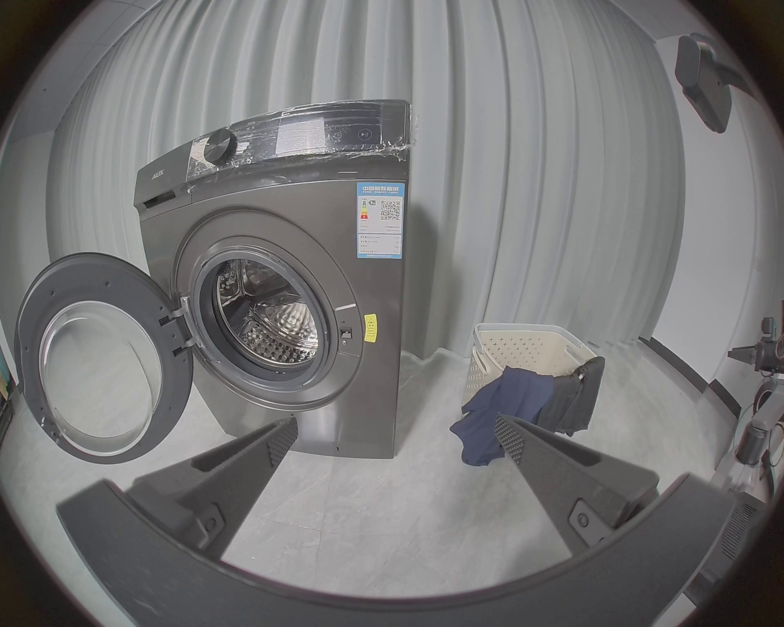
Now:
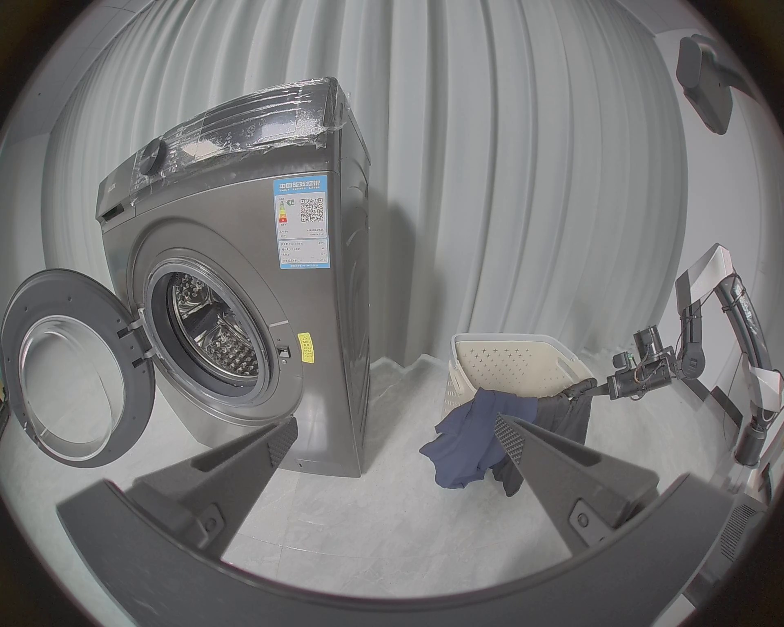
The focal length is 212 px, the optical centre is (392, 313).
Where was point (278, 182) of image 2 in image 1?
[362, 185]
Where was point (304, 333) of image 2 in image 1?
[371, 315]
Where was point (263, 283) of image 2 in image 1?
[337, 271]
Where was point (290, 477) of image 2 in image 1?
[324, 462]
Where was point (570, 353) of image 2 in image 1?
[578, 341]
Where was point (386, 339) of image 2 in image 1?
[406, 333]
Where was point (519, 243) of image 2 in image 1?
[529, 243]
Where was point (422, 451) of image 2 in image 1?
[451, 429]
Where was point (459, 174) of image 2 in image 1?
[476, 179]
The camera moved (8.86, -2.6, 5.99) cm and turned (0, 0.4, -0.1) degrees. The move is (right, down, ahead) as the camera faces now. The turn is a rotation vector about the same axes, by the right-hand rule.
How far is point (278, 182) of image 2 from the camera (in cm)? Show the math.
In image 1: (362, 185)
Lens distortion: too large to triangulate
Depth by eye ≈ 20.5 cm
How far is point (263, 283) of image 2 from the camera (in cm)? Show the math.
In image 1: (337, 271)
Lens distortion: too large to triangulate
Depth by eye ≈ 26.4 cm
